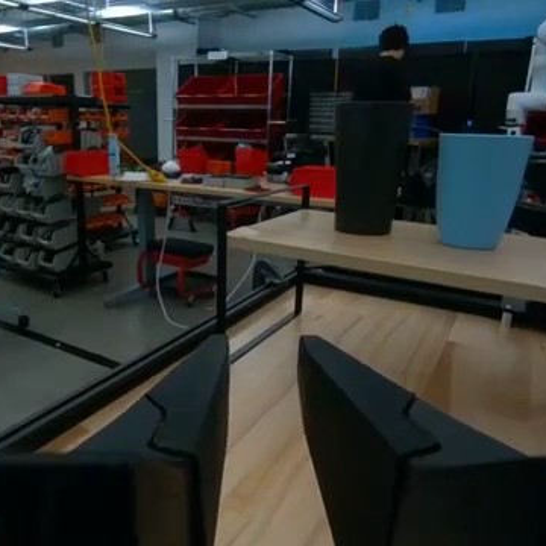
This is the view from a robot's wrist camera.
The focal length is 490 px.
Planning a pinch grasp: is the black cylindrical cup located at (370, 122) narrower than the 36 millimeters finger gap?
no

How much does the black cylindrical cup located at (370, 122) measure along its longest side?
about 127 millimeters

How far into the scene is the light-blue cup located at (483, 161), counting from the camera?
about 431 millimeters

